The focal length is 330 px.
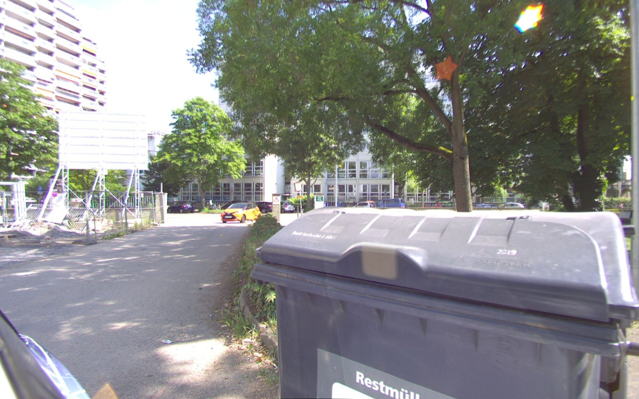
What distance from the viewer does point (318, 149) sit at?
17.9 meters

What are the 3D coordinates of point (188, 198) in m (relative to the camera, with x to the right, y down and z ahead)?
(-20.21, 0.07, 53.39)

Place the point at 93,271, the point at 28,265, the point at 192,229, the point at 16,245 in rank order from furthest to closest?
the point at 192,229
the point at 16,245
the point at 28,265
the point at 93,271

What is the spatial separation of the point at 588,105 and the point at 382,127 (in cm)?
854

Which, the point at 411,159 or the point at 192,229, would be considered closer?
the point at 192,229

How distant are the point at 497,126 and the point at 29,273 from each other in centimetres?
1700

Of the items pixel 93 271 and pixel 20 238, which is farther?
pixel 20 238

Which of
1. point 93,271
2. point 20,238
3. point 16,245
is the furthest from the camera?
point 20,238

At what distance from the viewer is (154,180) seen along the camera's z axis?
143 feet

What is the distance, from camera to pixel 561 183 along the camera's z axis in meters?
13.3

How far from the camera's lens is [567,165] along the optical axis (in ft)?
39.1

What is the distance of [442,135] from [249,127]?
1114 cm

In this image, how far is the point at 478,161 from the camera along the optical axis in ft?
42.8

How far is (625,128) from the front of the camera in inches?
434

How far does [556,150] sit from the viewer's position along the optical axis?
499 inches

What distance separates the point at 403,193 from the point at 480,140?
43.3 m

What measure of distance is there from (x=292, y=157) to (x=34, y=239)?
10994 millimetres

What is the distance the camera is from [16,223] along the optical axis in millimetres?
18920

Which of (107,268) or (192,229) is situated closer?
(107,268)

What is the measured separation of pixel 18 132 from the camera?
2418 cm

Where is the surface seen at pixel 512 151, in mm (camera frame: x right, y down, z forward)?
(7839, -1830, 13184)

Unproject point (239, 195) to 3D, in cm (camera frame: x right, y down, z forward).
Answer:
(-1204, -46, 5303)

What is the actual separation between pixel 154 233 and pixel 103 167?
306 inches
